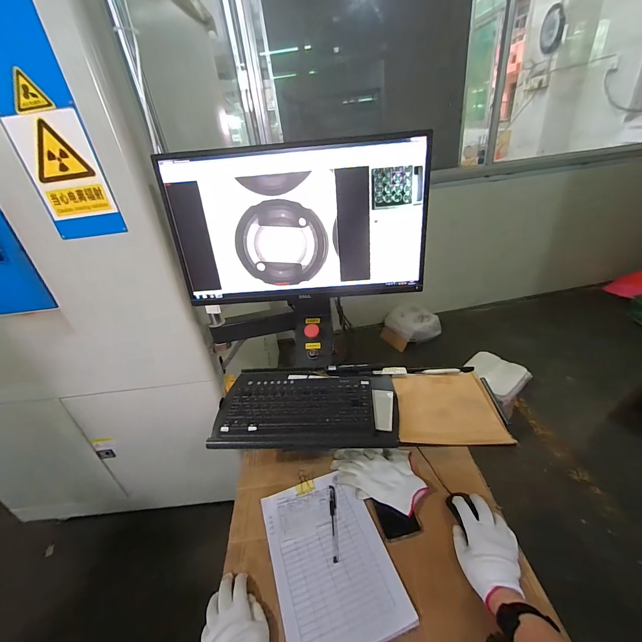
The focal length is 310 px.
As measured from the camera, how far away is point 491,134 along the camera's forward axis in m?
1.82

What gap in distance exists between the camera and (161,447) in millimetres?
1248

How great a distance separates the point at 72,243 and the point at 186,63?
2.519ft

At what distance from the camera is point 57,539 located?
133.7cm

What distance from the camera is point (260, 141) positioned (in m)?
1.71

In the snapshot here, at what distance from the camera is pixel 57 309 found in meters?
0.86

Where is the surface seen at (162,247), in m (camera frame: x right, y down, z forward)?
(-0.387, -0.179, 0.767)

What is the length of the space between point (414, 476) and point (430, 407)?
0.16 meters

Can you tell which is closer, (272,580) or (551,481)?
(272,580)

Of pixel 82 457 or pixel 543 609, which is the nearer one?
pixel 543 609

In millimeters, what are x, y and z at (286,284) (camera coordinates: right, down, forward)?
(-81, -86, 739)

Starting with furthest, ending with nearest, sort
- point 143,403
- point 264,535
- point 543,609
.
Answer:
point 143,403
point 264,535
point 543,609

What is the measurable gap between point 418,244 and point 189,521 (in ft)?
5.05

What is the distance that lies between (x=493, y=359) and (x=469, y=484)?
1.05 m

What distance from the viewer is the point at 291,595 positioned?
55.6cm

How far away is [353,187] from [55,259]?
0.79 meters

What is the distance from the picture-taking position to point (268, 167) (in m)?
0.64

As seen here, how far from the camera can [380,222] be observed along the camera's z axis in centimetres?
66.5

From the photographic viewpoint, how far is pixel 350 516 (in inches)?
25.76

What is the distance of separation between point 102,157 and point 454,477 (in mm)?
1027

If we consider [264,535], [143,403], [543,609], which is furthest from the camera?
[143,403]

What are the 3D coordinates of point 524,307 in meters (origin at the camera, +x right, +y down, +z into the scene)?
(1.403, -0.093, 2.164)
